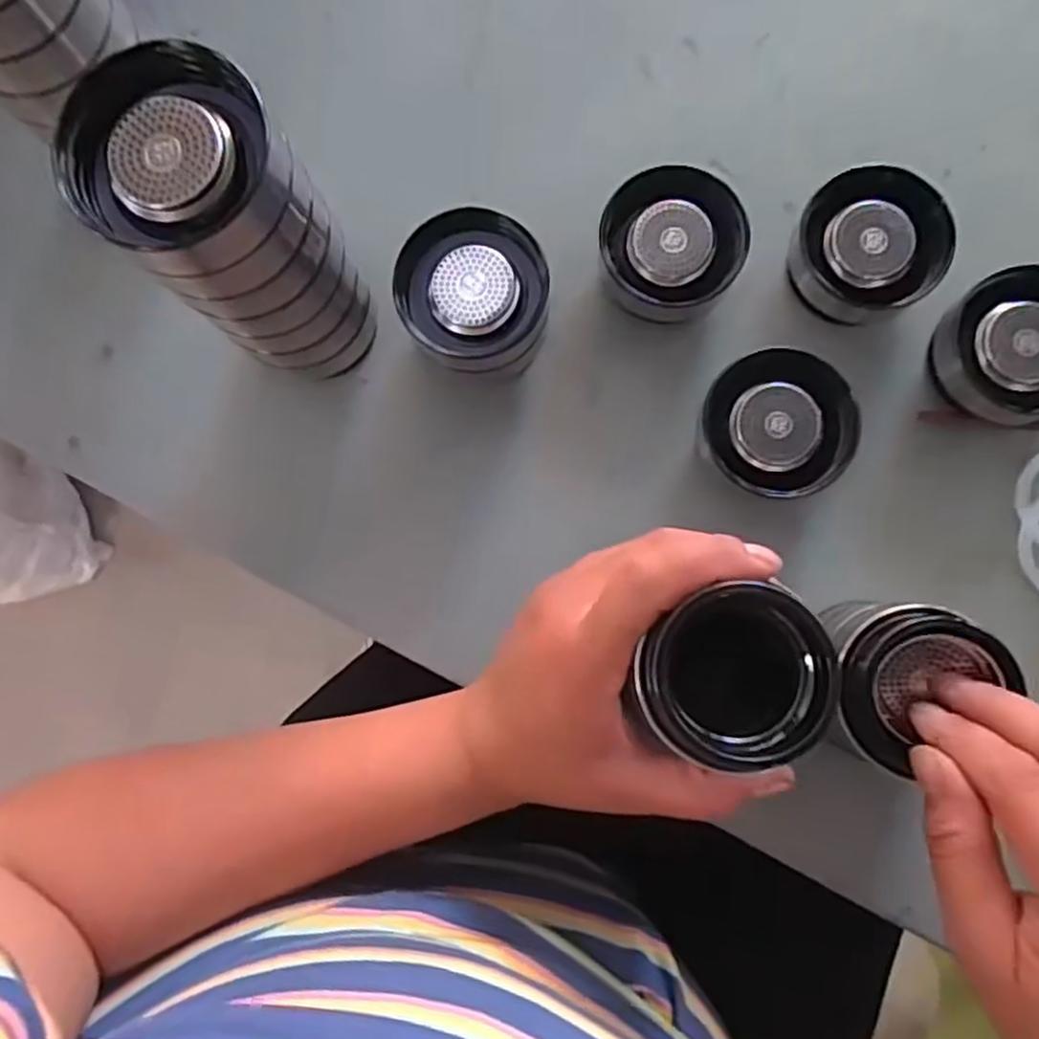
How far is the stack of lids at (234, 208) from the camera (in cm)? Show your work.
Edge pixels: (69, 96), (376, 335)
Real span ≈ 15.9 cm
Span in the image = sqrt((376 - 69)^2 + (335 - 96)^2) = 389 px
Focal length ≈ 720 px
Depth = focal length * real span / span in the image = 720 * 15.9 / 389 = 29.4 cm
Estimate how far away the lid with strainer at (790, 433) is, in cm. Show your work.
Edge pixels: (700, 423), (861, 423)
Real span ≈ 7.5 cm
Span in the image = 861 - 700 = 161 px
Depth = focal length * real span / span in the image = 720 * 7.5 / 161 = 33.5 cm
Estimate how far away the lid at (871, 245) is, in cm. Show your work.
Edge pixels: (789, 244), (956, 244)
Real span ≈ 7.9 cm
Span in the image = 956 - 789 = 167 px
Depth = focal length * real span / span in the image = 720 * 7.9 / 167 = 34.1 cm
